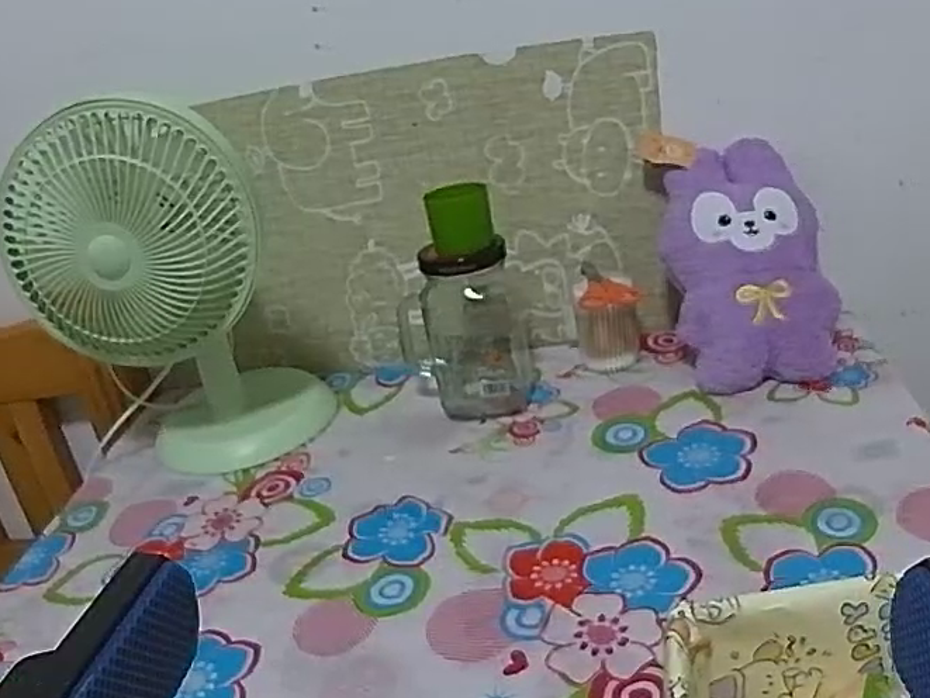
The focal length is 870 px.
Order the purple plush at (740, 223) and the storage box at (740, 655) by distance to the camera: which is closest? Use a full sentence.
In the depth comparison of the purple plush at (740, 223) and the storage box at (740, 655), the closer one is the storage box.

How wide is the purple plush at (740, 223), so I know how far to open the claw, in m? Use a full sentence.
The physical width of the purple plush at (740, 223) comes out to 0.120 metres.

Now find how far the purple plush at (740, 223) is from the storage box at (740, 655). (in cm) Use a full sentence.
In the real scene, the storage box at (740, 655) and the purple plush at (740, 223) are separated by 43.5 centimetres, point to point.

